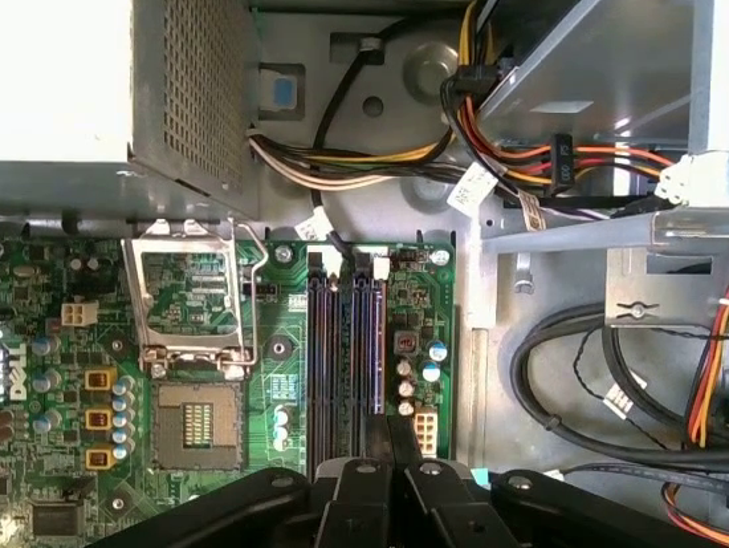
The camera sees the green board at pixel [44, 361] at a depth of 23.5 centimetres.
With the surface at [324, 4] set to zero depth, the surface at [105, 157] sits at -14.7 centimetres.
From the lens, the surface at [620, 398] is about 25.7 centimetres away.
